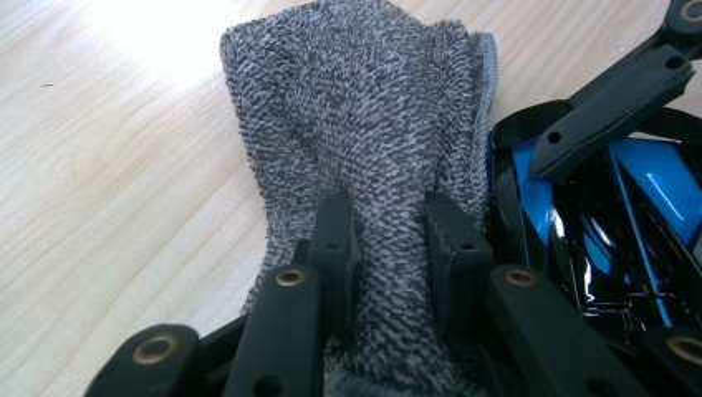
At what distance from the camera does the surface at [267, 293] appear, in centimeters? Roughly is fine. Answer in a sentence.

Looking through the camera, the surface at [267, 293] is about 6 cm away.

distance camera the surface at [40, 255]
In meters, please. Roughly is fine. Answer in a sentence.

From the viewpoint of this photo, the surface at [40, 255] is 0.13 m away.

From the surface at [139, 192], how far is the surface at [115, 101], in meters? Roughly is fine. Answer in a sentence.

The real-world distance between the surface at [139, 192] and the surface at [115, 101] is approximately 0.05 m.

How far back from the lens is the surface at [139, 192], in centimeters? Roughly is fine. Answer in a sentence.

The surface at [139, 192] appears at a camera distance of 14 cm.

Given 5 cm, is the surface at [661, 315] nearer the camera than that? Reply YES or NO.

NO.

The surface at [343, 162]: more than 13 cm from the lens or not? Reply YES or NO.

NO.

